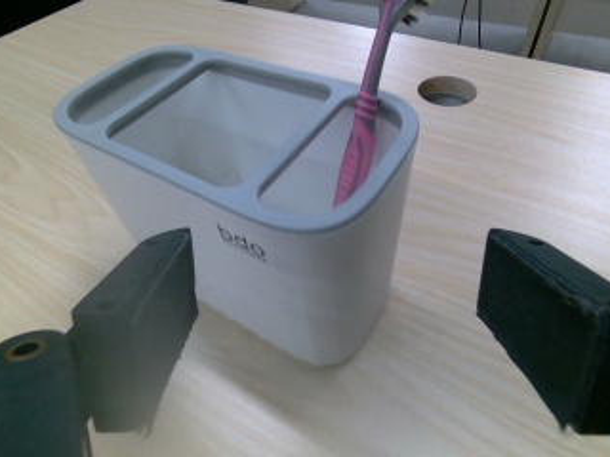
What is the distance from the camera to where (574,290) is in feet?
0.23

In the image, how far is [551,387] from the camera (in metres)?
0.08

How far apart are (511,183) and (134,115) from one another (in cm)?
23.6

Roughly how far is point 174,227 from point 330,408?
4.32 inches

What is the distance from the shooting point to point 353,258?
138mm

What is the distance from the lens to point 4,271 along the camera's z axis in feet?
0.88

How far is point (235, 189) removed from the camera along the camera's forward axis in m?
0.13

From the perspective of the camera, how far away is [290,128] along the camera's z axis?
0.654 ft

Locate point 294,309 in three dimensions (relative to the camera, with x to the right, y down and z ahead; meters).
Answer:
(-0.004, 0.032, 0.162)

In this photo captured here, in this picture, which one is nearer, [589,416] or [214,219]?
[589,416]

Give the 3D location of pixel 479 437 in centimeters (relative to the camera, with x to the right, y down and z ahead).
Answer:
(7.6, 9.1, 18.1)

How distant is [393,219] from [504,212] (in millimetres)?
137

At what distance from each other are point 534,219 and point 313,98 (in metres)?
0.17

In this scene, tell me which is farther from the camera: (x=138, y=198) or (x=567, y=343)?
(x=138, y=198)

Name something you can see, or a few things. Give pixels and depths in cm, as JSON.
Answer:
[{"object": "pink toothbrush", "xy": [368, 115], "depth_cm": 15.7}, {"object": "grey holder", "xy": [243, 258], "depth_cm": 15.0}]

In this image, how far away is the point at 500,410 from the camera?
0.19 meters

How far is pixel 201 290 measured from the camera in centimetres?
21.9
